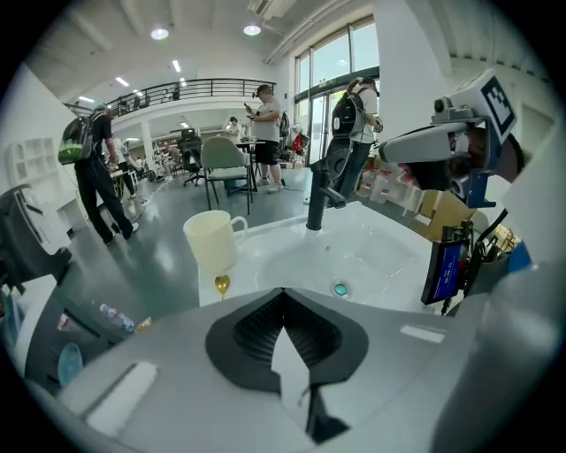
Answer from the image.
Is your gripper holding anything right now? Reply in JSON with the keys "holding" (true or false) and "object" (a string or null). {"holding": false, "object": null}
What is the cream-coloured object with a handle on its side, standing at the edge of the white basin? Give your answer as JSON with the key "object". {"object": "mug"}
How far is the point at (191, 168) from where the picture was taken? 2.37 m.
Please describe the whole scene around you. You are in a bright, spacious indoor area with a grey floor, tall windows and an upper level with a railing. A white sink with a black faucet is right in front of you, and several people are standing further back near chairs and tables. Another piece of robotic equipment with a black-and-white marker is on the right.
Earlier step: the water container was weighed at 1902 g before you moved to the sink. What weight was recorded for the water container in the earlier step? 1902 g
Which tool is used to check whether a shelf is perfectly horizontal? A spirit level
